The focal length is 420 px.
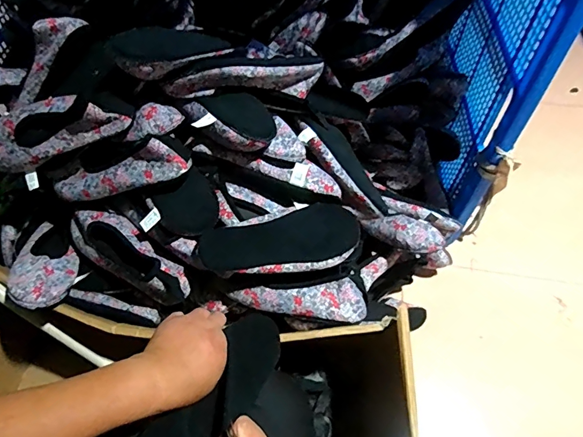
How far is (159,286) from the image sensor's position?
1.905 ft

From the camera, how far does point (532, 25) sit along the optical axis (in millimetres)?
692

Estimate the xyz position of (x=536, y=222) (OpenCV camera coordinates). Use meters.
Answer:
(0.577, 0.009, 1.078)

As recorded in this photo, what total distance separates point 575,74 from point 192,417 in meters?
1.51

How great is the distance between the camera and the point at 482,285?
38.83 inches

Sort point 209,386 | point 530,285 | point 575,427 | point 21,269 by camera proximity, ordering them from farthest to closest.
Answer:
point 530,285 > point 575,427 > point 21,269 > point 209,386

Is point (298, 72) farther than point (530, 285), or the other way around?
point (530, 285)

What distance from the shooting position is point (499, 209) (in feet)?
3.57

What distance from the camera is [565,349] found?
92.7 cm

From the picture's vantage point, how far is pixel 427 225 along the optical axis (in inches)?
32.54

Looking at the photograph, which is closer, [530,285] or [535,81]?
[535,81]

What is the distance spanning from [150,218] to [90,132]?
0.15m

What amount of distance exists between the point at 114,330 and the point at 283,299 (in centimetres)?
26.2

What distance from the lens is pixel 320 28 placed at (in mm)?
911

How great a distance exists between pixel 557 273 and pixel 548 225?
129 millimetres

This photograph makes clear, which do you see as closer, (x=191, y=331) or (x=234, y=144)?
(x=191, y=331)

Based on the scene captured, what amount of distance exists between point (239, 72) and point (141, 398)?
18.18 inches

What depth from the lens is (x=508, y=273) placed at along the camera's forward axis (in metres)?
1.00

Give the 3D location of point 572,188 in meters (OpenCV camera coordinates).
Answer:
(0.694, -0.076, 1.140)

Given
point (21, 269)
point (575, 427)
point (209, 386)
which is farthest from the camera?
point (575, 427)

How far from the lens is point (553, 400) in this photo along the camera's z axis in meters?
0.88

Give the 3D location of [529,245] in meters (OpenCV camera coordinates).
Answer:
(0.541, 0.061, 1.039)

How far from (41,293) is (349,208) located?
0.50 m
